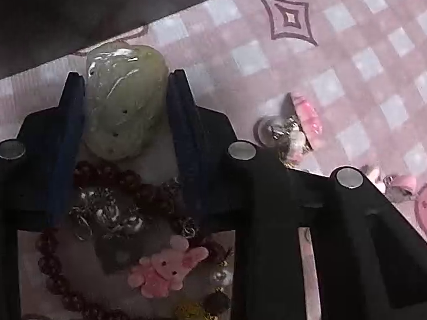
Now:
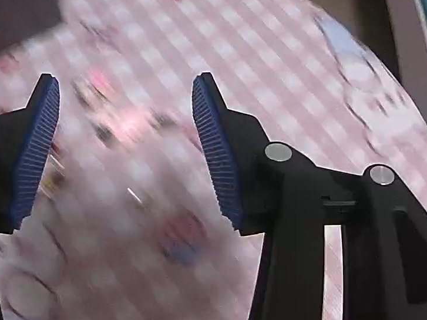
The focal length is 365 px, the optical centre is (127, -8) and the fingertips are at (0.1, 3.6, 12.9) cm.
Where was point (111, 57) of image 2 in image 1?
[309, 61]
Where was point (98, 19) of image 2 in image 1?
out of view
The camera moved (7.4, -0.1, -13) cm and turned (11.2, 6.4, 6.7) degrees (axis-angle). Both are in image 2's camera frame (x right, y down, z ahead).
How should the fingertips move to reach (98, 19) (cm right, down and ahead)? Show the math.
Same point in image 1: out of view, so can't triangulate
Depth ≈ 28.7 cm
Right of the camera = (x - centre x) × depth / focal length = (98 - 127) × 28.7 / 365 = -2.3 cm
Down from the camera = (y - centre y) × depth / focal length = (19 - (-8)) × 28.7 / 365 = 2.1 cm
From the fingertips = (right, down, depth) - fingertips = (-2.3, 2.1, 28.7) - (0.1, 3.6, 12.9) = (-2.4, -1.5, 15.8) cm
If I closed now, would that point be between the fingertips? no
